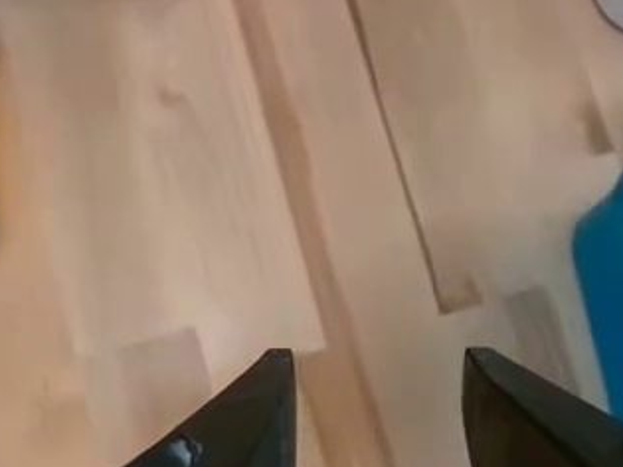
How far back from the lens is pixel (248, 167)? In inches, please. Approx. 9.7 inches
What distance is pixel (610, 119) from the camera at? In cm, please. Approx. 25.7 centimetres
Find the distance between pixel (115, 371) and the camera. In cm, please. Approx. 22.8 centimetres
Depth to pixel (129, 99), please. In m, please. Approx. 0.249 metres
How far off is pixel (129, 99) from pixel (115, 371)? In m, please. Approx. 0.101 metres
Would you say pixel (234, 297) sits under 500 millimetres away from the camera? Yes
